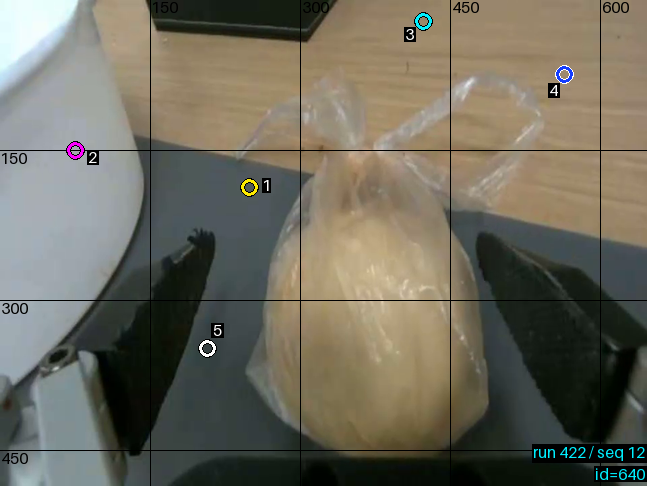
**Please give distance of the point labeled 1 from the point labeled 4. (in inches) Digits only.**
8.8

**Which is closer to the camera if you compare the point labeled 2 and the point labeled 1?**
point labeled 2

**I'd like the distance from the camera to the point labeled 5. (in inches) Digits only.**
5.9

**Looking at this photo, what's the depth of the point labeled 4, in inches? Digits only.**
8.9

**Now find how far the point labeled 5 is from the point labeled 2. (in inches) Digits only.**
3.6

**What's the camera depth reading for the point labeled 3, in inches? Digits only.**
11.7

